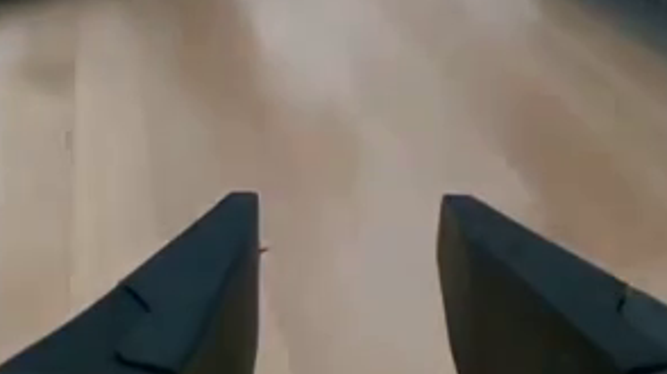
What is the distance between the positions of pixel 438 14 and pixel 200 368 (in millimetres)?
485

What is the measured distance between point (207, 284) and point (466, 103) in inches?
14.79

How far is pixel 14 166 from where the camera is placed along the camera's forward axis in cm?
46.3

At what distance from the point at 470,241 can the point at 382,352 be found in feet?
0.753

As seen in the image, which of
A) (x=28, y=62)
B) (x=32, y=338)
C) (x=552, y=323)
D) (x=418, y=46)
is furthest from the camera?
(x=28, y=62)

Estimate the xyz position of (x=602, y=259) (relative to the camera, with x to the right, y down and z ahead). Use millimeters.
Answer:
(116, 30, 333)

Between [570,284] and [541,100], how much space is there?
36.5 cm

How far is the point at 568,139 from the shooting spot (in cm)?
39.6

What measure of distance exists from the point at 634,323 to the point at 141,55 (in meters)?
0.524

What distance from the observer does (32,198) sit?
1.424ft

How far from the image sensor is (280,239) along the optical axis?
0.374 meters

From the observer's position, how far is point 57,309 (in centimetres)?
36.1

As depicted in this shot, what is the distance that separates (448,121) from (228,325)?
0.360m

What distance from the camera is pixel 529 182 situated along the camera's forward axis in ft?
1.236

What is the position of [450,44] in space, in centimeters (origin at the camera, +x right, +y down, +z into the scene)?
(7.7, -9.6, 48.9)

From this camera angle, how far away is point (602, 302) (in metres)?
0.074

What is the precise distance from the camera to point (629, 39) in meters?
0.456

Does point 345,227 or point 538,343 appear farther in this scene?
point 345,227

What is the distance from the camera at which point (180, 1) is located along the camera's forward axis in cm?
61.9

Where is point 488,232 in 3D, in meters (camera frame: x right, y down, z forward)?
(0.019, 0.005, 0.091)

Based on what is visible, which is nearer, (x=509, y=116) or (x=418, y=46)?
(x=509, y=116)

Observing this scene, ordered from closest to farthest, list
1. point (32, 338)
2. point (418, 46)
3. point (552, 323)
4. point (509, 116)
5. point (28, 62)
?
point (552, 323), point (32, 338), point (509, 116), point (418, 46), point (28, 62)
